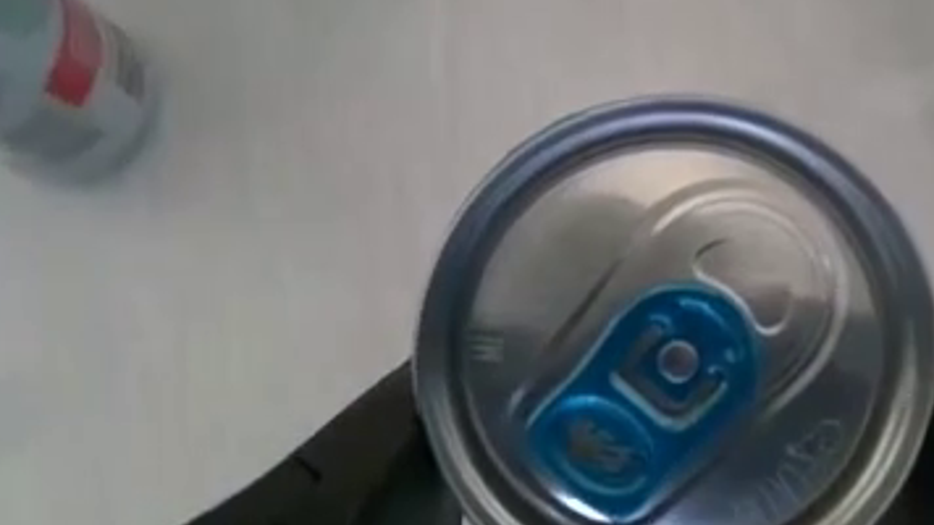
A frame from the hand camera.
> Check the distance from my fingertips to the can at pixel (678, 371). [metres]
0.036
